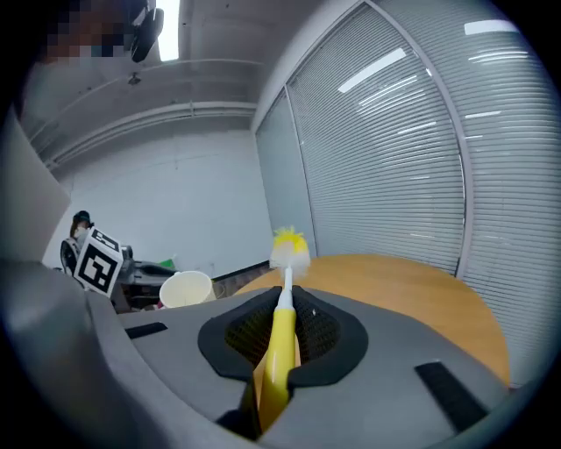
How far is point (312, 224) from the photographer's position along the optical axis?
1206 mm

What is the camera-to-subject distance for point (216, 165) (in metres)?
1.91

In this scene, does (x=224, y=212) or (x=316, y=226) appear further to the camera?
(x=224, y=212)

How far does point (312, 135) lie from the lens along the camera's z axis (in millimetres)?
944

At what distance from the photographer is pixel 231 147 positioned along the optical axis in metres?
1.99

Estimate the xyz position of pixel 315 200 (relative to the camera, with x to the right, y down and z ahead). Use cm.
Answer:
(24.6, -19.2, 111.0)

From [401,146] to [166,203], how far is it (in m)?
2.65

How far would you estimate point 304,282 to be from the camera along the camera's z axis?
0.57m

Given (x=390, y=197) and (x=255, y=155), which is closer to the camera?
(x=390, y=197)

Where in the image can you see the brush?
(288,251)

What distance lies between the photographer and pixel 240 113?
168.2cm

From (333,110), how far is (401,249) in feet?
3.17

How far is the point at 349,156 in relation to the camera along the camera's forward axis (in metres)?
0.74

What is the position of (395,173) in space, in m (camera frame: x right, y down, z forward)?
(0.548, -0.249, 0.530)

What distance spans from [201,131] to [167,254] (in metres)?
2.10

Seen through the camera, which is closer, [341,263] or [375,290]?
[375,290]

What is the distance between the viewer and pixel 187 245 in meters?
1.78

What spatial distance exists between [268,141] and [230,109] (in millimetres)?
900

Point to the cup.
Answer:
(185, 288)
